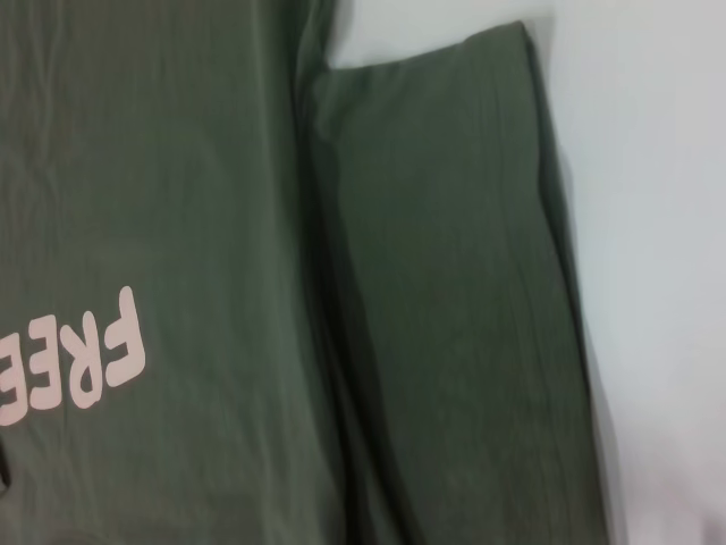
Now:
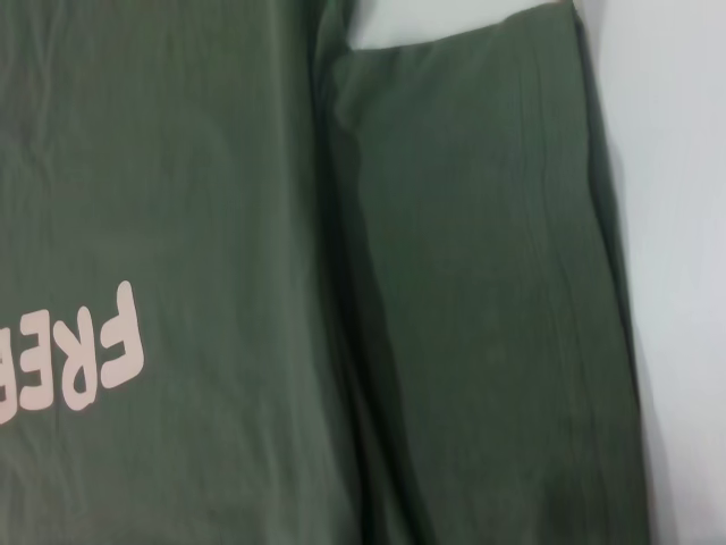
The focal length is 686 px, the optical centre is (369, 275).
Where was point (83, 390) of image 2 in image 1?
[89, 389]
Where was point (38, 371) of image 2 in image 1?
[46, 373]
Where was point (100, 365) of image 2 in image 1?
[105, 365]
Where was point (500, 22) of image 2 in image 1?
[461, 42]
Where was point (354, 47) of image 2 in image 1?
[332, 65]
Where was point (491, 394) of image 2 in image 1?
[460, 382]
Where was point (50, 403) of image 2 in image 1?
[59, 402]
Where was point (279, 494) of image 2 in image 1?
[272, 480]
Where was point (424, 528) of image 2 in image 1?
[403, 506]
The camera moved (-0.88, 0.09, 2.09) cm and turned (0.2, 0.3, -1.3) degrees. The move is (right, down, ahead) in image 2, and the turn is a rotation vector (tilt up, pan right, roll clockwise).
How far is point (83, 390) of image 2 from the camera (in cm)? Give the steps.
In image 1: (89, 389)
Lens distortion: small
With the camera's turn undone = (89, 389) rotated by (-0.2, -0.3, 1.3) degrees = (82, 385)
Disparity in y = 385 − 390 = -5 px, too small to triangulate
Depth by eye ≈ 34.8 cm
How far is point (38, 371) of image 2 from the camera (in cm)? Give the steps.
In image 1: (46, 373)
Lens distortion: small
With the camera's turn undone = (46, 373) rotated by (-0.2, -0.3, 1.3) degrees = (39, 368)
Disparity in y = 368 − 371 = -3 px, too small to triangulate
Depth by eye ≈ 37.6 cm
